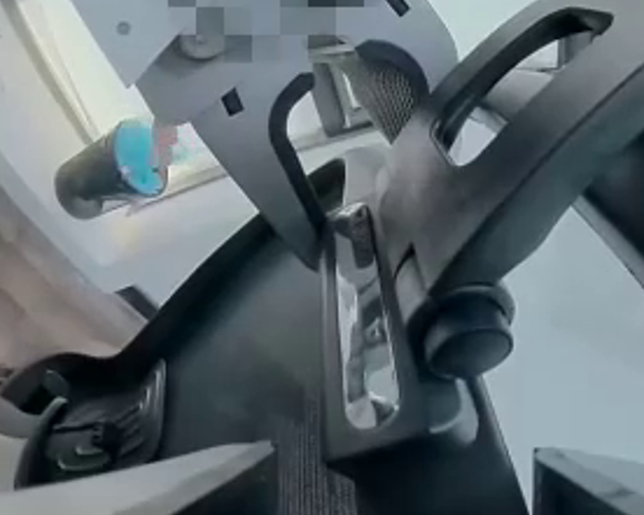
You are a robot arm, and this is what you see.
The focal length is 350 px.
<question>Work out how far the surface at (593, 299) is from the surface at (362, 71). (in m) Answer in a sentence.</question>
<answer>Taking depth into account, the surface at (593, 299) and the surface at (362, 71) are 1.865m apart.</answer>
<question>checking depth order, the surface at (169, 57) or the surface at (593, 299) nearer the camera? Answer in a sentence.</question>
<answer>Depth-wise, of the surface at (169, 57) and the surface at (593, 299), the nearer is the surface at (169, 57).</answer>
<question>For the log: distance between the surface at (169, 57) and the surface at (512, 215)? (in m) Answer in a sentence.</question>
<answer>The surface at (512, 215) lies at a distance from the surface at (169, 57) of about 0.118m.</answer>
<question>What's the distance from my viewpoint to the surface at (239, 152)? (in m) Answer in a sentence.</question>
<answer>Judging by eye, the surface at (239, 152) is 0.139m from the camera.</answer>
